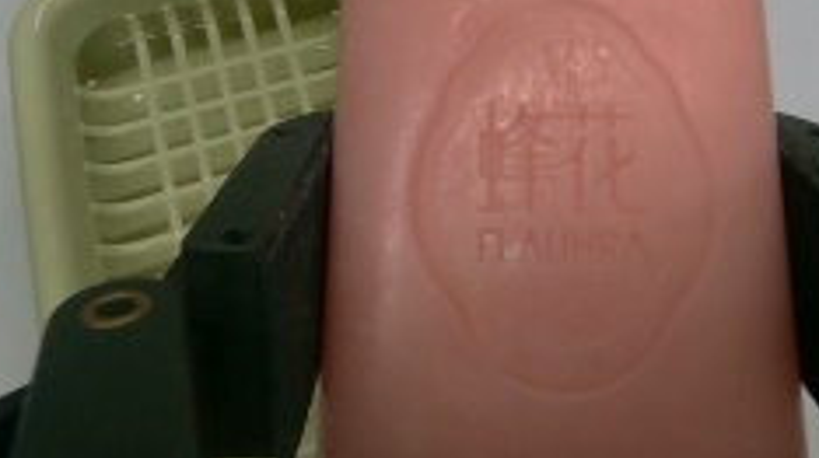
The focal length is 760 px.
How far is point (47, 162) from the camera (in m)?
0.158
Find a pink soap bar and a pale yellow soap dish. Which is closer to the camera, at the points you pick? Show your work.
Pink soap bar: pixel (561, 393), depth: about 7.6 cm
Pale yellow soap dish: pixel (176, 40), depth: about 18.8 cm
Compare the depths: 7.6 < 18.8
Closer: pink soap bar
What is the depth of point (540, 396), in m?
0.076
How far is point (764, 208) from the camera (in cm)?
8.3
